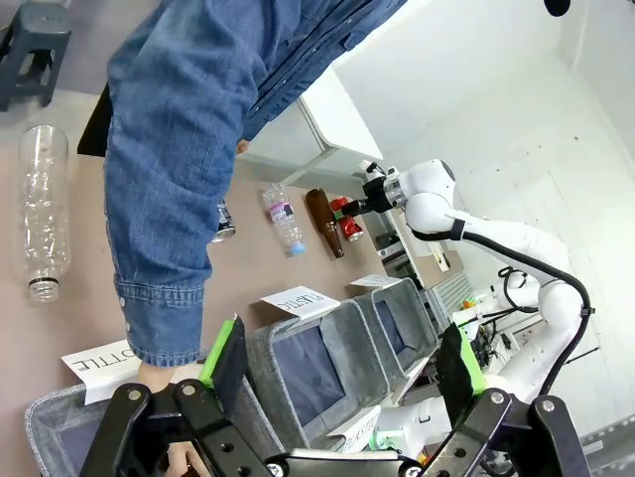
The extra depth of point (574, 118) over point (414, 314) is 175.2cm.
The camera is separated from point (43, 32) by 95.1cm.
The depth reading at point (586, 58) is 237.1cm.
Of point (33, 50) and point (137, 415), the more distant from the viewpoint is point (33, 50).
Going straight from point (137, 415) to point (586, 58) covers 388.0cm.
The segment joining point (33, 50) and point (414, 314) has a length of 177.7cm.
